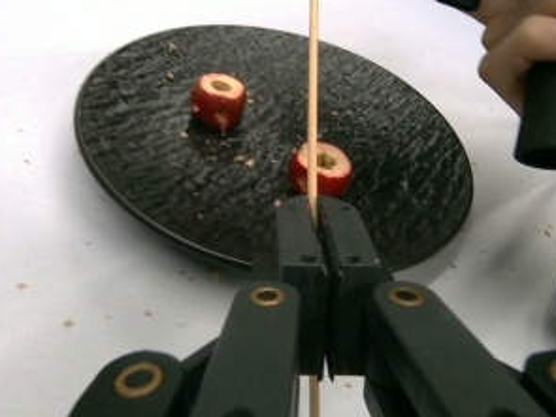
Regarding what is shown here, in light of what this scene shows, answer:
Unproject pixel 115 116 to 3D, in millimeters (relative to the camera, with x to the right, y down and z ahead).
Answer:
(-79, -45, 198)

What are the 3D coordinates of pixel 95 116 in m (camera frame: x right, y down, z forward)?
(-0.086, -0.043, 0.189)

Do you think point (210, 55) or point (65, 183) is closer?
point (65, 183)

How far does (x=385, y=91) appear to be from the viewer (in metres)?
0.272

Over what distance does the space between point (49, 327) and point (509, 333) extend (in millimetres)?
186

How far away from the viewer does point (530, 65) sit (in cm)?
14.3

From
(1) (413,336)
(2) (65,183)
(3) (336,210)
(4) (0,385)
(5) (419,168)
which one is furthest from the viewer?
(5) (419,168)

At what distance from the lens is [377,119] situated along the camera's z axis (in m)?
0.257

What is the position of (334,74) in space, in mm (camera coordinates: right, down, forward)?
(38, -91, 279)

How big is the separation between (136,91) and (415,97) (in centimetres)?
17.3

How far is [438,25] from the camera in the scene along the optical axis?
0.439m

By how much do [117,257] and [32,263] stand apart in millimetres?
31

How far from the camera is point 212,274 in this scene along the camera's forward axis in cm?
16.9

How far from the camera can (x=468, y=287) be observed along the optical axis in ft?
0.636

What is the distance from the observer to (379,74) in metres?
0.281

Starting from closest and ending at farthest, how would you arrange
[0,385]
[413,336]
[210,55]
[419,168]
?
[413,336] → [0,385] → [419,168] → [210,55]

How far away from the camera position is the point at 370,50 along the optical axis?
14.19 inches

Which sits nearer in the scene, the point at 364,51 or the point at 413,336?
the point at 413,336

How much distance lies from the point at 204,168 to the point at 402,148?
0.384ft

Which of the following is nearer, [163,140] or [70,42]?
[163,140]

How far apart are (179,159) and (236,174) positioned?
2.8 centimetres

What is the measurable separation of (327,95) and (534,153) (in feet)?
0.481

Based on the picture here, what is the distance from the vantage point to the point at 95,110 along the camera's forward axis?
192 millimetres
